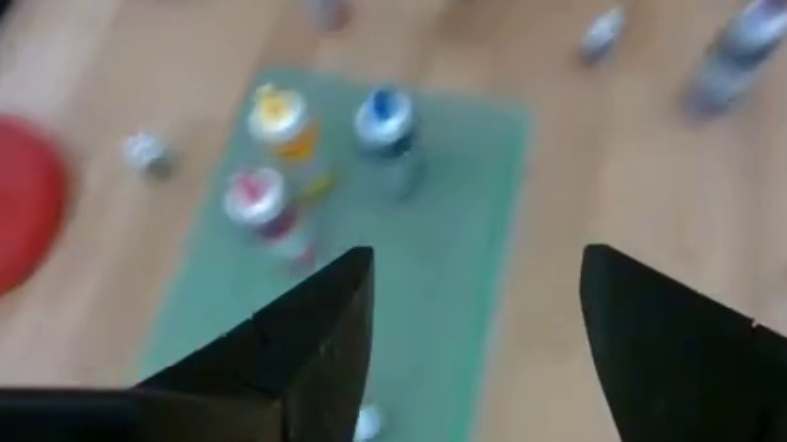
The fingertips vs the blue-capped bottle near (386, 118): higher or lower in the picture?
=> Lower
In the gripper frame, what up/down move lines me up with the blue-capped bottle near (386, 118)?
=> 3.2 cm down
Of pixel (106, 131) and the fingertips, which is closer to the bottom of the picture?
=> The fingertips
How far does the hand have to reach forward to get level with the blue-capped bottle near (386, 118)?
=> Approx. 23.8 cm
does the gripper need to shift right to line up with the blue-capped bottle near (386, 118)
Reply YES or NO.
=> NO
